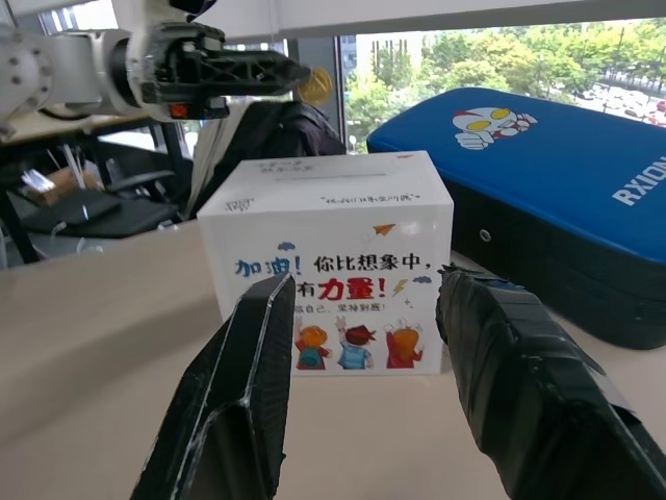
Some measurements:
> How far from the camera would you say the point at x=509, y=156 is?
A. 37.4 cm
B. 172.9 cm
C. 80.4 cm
A. 37.4 cm
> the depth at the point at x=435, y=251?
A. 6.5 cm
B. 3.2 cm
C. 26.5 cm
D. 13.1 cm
C. 26.5 cm
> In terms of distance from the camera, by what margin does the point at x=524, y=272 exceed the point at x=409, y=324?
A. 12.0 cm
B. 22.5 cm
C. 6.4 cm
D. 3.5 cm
C. 6.4 cm
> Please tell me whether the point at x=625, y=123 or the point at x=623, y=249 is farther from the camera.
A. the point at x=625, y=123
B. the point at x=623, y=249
A. the point at x=625, y=123
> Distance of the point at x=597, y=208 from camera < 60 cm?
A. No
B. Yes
B. Yes
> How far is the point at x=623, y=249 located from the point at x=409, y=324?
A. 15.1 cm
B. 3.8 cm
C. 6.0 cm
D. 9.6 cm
A. 15.1 cm
